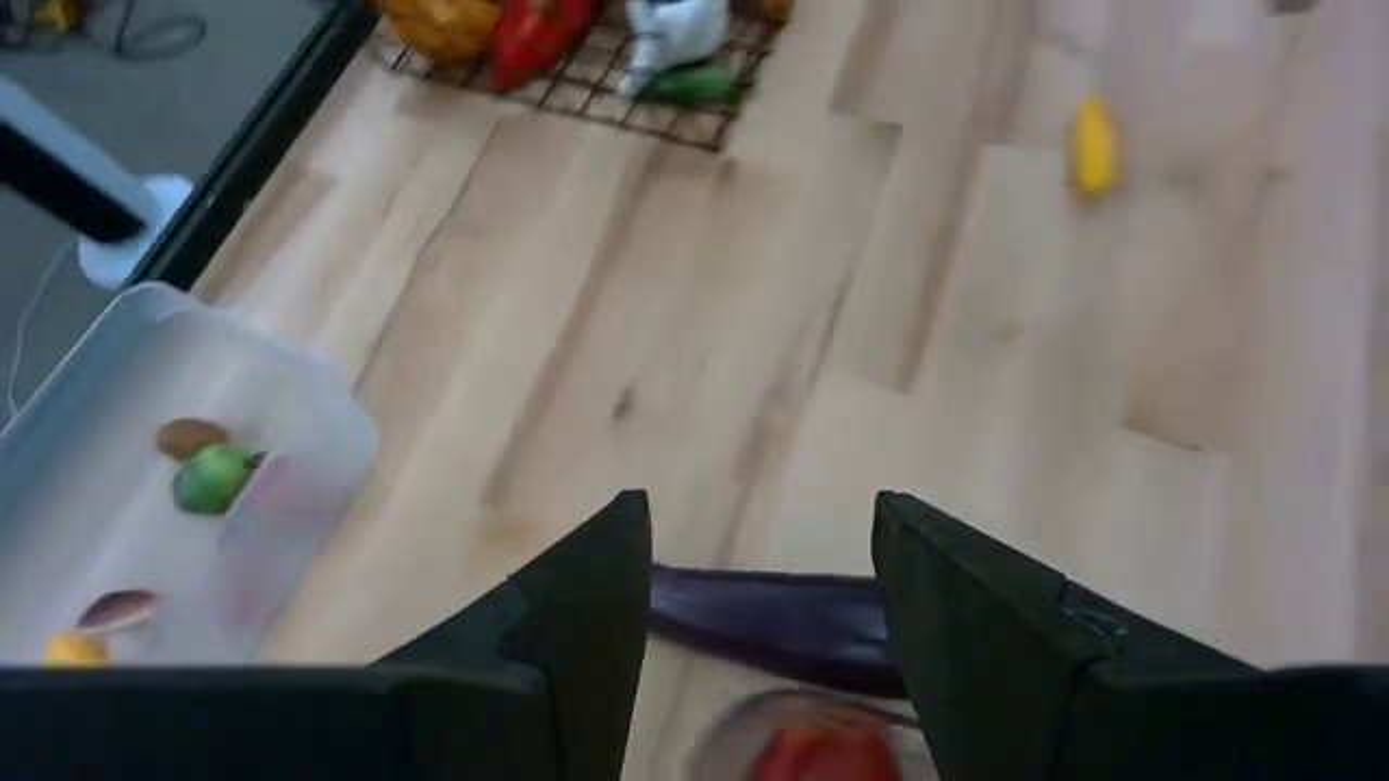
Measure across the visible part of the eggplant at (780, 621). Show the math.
Real size ≈ 3.6 cm
Edges: (775, 673), (785, 574)
Size in pixels = sqrt((785 - 775)^2 + (673 - 574)^2) = 100 px
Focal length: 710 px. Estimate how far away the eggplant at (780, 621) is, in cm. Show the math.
Depth = focal length * real size / size in pixels = 710 * 3.6 / 100 = 25.6 cm
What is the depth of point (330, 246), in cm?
40.4
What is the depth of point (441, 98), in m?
0.438
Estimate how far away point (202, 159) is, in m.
1.691
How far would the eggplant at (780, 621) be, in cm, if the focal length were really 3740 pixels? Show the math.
Depth = focal length * real size / size in pixels = 3740 * 3.6 / 100 = 134.6 cm
